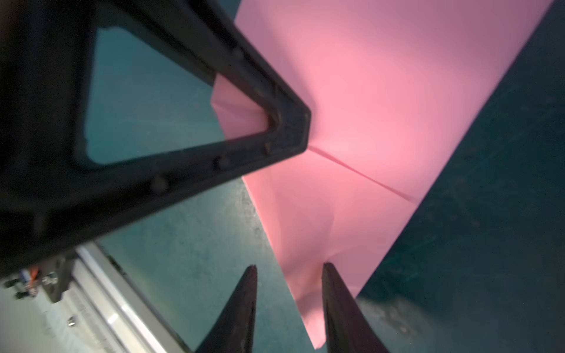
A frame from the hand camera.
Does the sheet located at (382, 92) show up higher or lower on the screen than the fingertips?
In the image, the sheet located at (382, 92) appears higher than the fingertips.
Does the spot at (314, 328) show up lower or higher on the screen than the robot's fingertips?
The spot at (314, 328) is lower in the photo.
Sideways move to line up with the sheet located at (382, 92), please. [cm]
From here, 4.3 cm to the right.
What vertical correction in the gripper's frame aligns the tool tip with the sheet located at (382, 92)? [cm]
The gripper should go 7.5 cm up.
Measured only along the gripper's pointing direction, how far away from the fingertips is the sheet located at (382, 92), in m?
The sheet located at (382, 92): 0.027 m.
